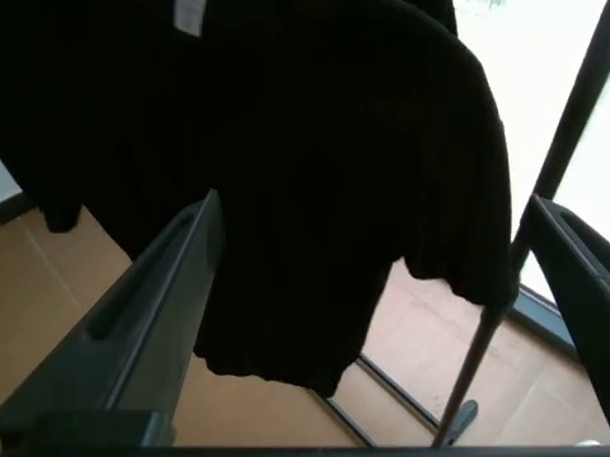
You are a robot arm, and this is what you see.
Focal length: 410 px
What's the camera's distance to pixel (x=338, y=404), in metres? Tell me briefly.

Pixel (x=338, y=404) is at a depth of 1.120m.

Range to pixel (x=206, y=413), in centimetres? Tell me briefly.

The range from the camera to pixel (x=206, y=413) is 115.4cm.

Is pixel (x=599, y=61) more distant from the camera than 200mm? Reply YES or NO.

YES

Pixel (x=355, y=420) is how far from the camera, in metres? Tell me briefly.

Pixel (x=355, y=420) sits 1.083m from the camera.

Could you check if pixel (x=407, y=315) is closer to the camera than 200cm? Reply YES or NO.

YES

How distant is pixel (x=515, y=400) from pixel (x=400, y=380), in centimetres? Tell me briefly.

Between pixel (x=400, y=380) and pixel (x=515, y=400), the distance is 32.0cm.

